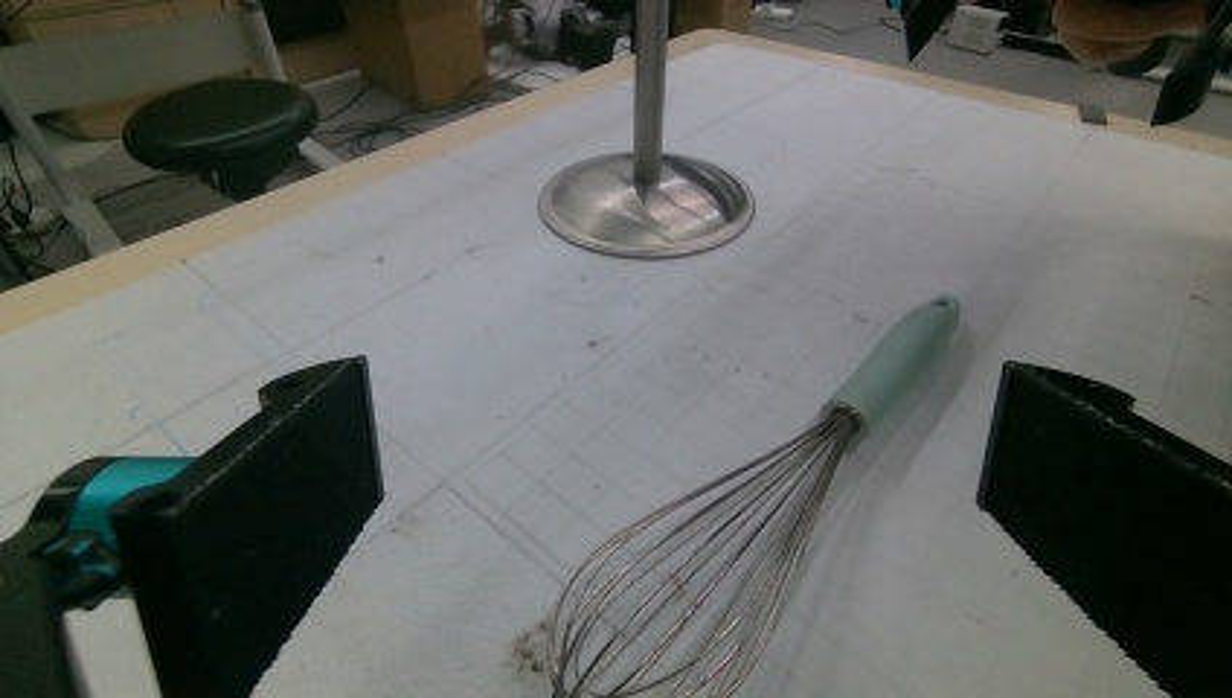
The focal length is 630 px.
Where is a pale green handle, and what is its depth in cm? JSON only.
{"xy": [908, 350], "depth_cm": 29.1}
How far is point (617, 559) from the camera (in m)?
0.238
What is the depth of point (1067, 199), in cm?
44.5
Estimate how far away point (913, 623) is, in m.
0.219
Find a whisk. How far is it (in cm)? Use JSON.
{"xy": [672, 597], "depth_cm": 22.7}
